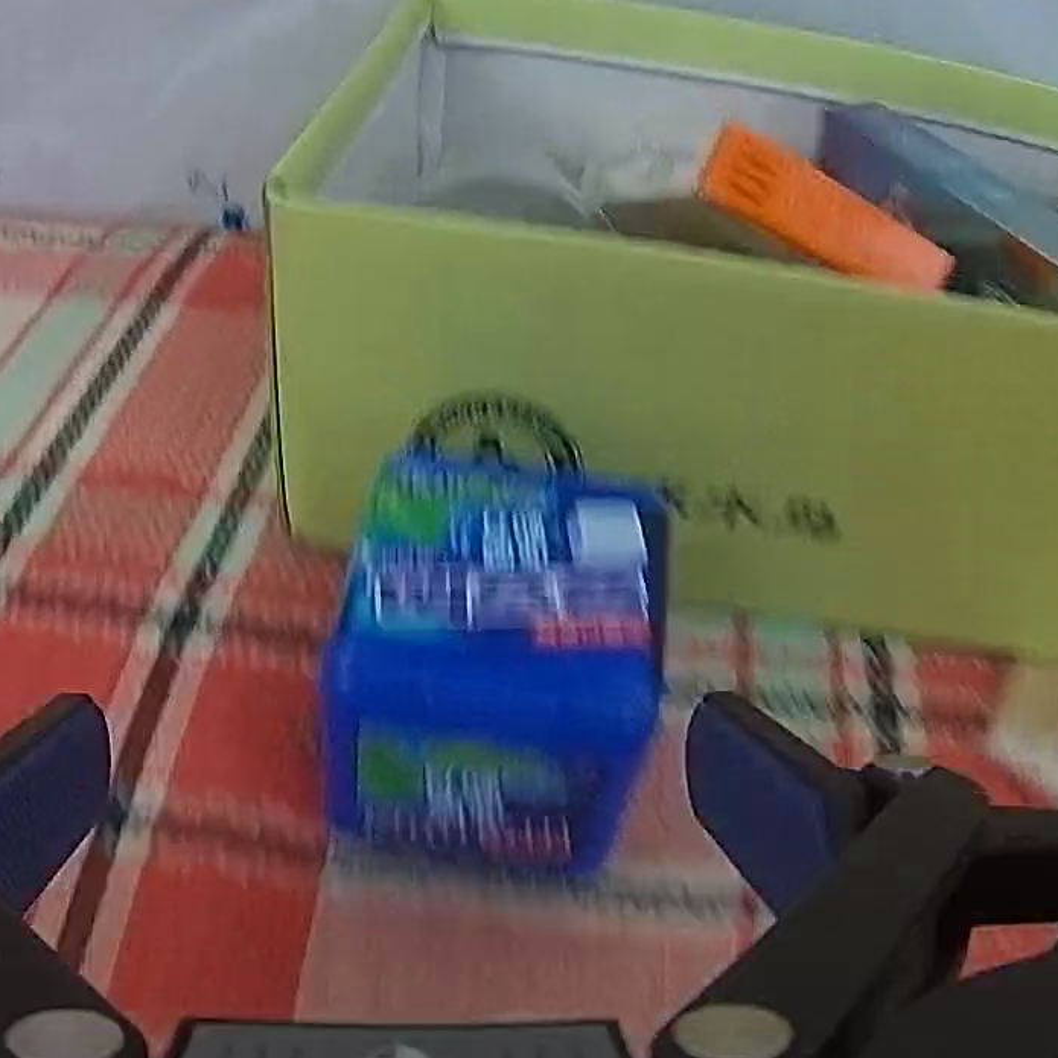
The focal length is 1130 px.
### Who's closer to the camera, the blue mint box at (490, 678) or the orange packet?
The blue mint box.

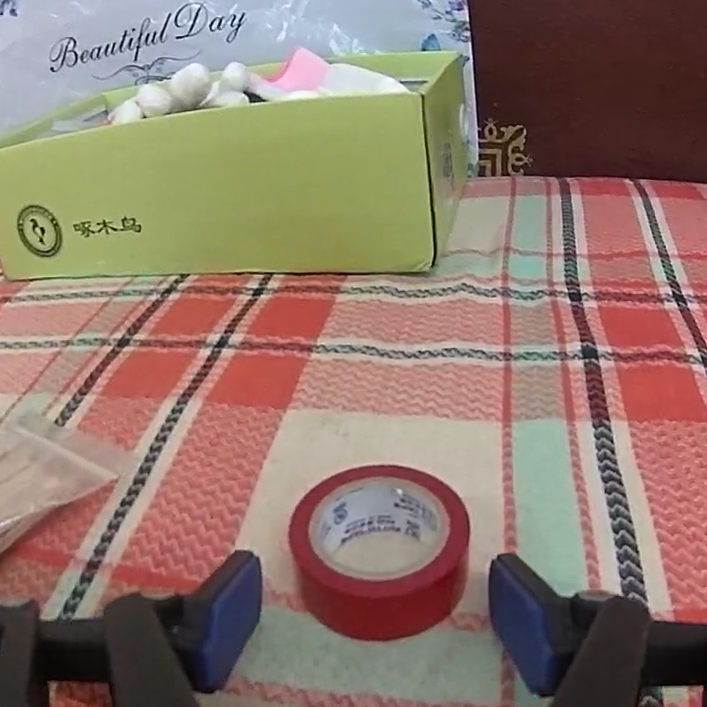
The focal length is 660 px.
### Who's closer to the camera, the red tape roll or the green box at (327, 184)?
The red tape roll.

